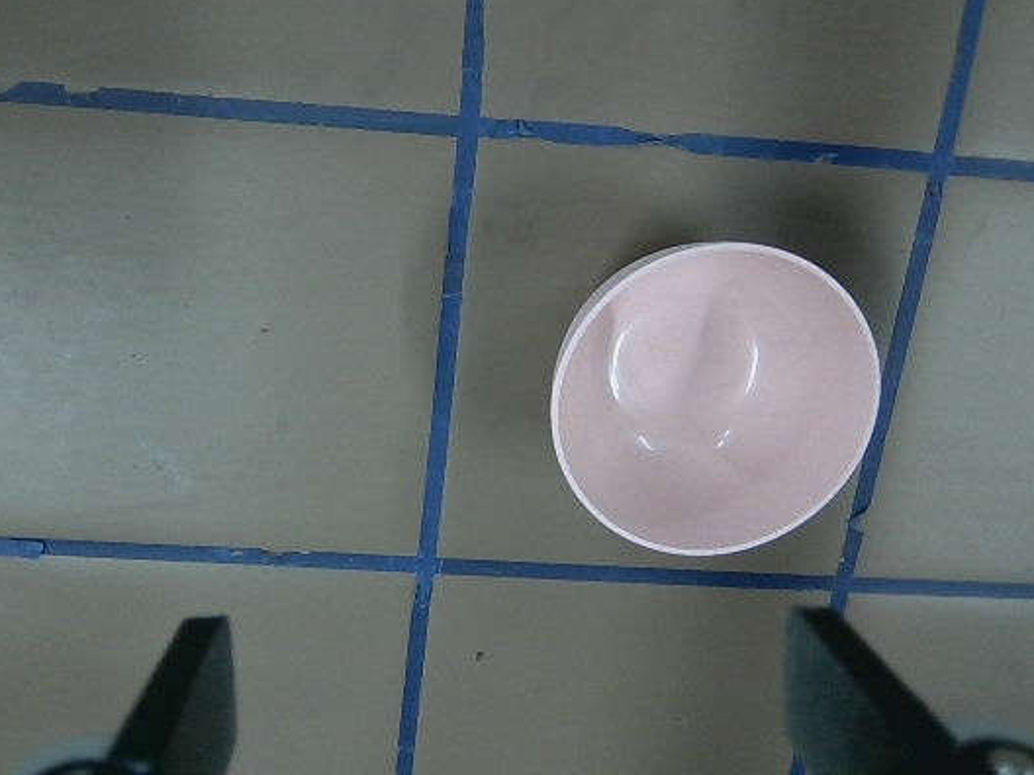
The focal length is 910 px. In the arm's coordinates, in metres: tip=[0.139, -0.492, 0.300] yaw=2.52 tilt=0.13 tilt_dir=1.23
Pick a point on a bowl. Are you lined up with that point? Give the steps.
Bowl: pixel (715, 382)
Spot straight below the gripper: (438, 294)
Gap right in the image ≈ 0.143 m
Gap up in the image ≈ -0.050 m
Image right, in the arm's axes = (cos(yaw), sin(yaw)) = (cos(2.52), sin(2.52)) = (-0.813, 0.582)
Image up, in the arm's axes = (-sin(yaw), cos(yaw)) = (-0.582, -0.813)
Move = gap right × image right + gap up × image up = 0.143 × (-0.813, 0.582) + (-0.050) × (-0.582, -0.813) = (-0.087, 0.124) m
New position = tip + move = (0.139, -0.492) + (-0.087, 0.124) = (0.052, -0.368) m
Length of the move = √((-0.087)² + 0.124²) = 0.151 m
Lined up (within 0.02 m)? 0.151 ≥ 0.02, so no
